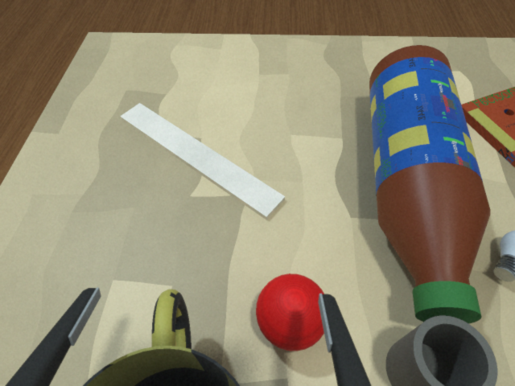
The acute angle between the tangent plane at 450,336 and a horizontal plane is 90 degrees.
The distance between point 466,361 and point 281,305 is 0.093 metres.
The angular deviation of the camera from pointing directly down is 35 degrees.
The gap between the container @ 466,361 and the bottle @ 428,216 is 0.004 metres.
